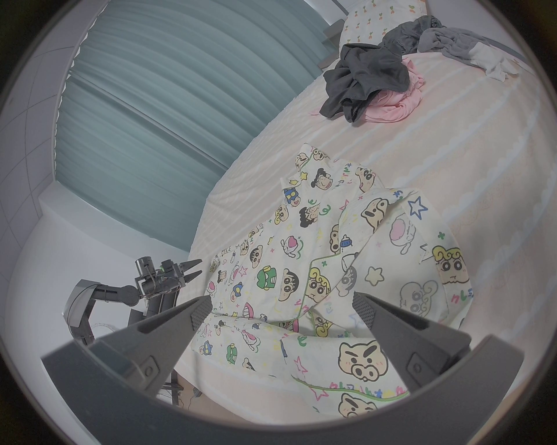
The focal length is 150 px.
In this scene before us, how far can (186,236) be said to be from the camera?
1996 mm

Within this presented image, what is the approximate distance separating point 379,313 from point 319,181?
0.26 metres

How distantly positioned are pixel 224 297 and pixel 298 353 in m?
0.29

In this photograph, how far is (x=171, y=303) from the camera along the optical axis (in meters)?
1.57

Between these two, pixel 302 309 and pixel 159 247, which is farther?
pixel 159 247

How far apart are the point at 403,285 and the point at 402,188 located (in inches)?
4.43

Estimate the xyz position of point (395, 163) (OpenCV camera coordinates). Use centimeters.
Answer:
(18.4, -9.2, 18.9)

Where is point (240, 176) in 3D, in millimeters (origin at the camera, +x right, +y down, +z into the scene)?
(-217, -261, 820)

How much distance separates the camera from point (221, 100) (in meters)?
1.01

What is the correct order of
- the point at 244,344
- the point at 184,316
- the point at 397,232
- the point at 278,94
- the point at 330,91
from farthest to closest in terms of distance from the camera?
1. the point at 278,94
2. the point at 330,91
3. the point at 244,344
4. the point at 397,232
5. the point at 184,316

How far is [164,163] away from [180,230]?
0.99 m

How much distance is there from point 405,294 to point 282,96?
4.972 ft

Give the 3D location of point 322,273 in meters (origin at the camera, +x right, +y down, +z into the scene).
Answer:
(0.062, 0.072, 0.201)

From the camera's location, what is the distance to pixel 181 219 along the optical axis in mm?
1774

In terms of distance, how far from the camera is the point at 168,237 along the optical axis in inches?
76.16

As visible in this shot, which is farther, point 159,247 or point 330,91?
point 159,247

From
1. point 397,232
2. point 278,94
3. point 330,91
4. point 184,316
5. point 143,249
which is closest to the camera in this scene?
point 184,316

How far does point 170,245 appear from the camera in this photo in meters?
2.04

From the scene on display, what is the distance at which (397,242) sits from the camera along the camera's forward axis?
0.497 ft

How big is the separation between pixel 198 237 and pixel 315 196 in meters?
0.91

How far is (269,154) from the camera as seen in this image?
623 millimetres

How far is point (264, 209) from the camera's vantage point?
434mm
